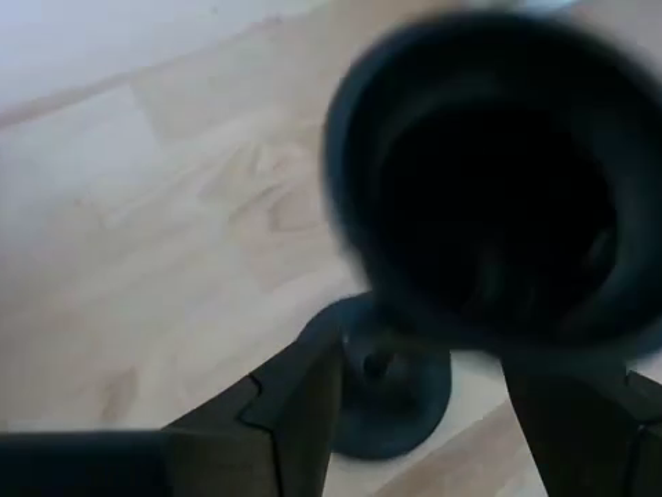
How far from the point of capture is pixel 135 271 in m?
0.21

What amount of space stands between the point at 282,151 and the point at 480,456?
0.560ft

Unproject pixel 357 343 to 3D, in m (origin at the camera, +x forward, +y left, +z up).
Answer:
(0.189, -0.012, -0.040)

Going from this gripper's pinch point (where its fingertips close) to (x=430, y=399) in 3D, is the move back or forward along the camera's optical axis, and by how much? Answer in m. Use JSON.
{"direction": "forward", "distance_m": 0.074}

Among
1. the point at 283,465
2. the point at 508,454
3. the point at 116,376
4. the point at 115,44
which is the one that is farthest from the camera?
the point at 115,44

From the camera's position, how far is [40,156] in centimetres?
24.0

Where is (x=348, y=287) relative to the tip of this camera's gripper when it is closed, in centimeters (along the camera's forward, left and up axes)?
(9.8, 1.3, 0.2)

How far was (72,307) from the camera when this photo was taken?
209mm

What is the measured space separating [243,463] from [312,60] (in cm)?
24.2

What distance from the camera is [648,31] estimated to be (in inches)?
10.00

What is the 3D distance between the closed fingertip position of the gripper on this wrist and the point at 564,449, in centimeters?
4.3

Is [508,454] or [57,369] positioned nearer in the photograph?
[508,454]

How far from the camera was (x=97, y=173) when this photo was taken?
9.24 inches

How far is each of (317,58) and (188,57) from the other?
0.07 metres

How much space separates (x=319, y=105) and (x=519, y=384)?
0.629 feet

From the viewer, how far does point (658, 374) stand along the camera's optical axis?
7.21 inches

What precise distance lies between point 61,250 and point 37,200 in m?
0.03

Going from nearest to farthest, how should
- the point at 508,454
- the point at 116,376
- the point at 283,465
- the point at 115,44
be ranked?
the point at 283,465, the point at 508,454, the point at 116,376, the point at 115,44

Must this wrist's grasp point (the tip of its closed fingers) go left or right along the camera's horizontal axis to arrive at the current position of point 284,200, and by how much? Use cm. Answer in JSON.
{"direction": "left", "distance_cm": 4.3}

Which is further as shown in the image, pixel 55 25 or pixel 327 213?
pixel 55 25

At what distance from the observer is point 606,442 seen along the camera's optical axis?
6.0cm

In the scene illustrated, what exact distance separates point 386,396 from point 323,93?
16.1 cm

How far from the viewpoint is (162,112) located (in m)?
0.25

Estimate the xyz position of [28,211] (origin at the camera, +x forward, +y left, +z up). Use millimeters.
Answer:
(228, 144, 17)

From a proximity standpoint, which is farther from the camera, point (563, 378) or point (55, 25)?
point (55, 25)

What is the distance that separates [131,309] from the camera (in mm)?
208

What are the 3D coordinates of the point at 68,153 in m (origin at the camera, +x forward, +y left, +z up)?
(0.239, 0.132, 0.048)
